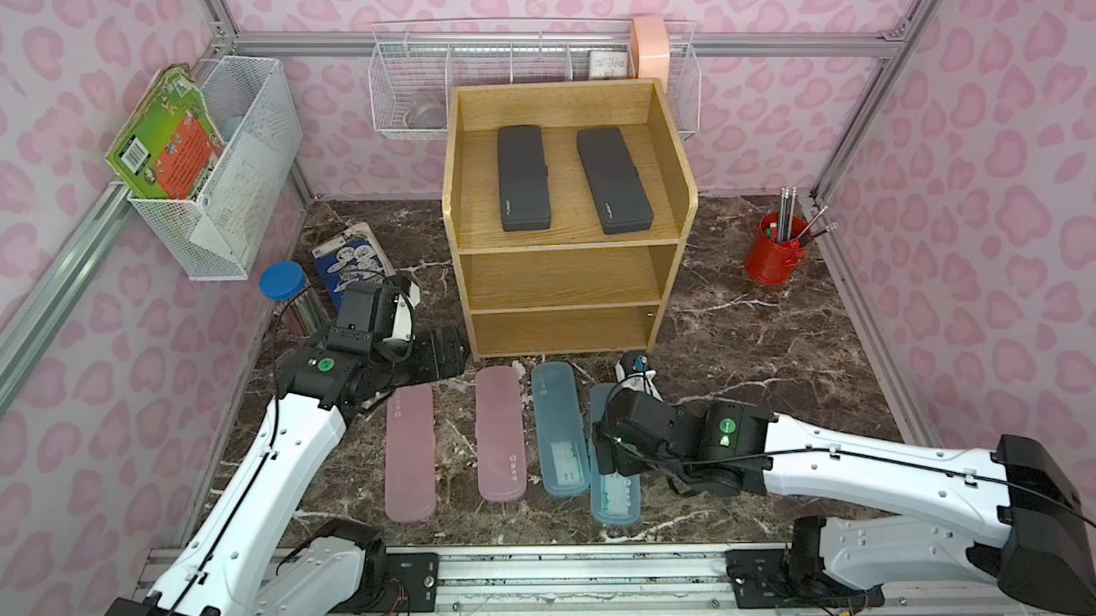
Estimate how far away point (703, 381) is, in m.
0.94
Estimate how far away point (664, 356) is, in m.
0.98
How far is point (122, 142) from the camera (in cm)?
65.5
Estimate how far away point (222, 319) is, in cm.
96.6
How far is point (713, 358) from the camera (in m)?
0.97
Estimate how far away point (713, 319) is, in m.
1.03
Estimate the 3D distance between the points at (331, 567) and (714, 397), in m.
0.64
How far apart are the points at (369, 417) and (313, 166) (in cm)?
59.3
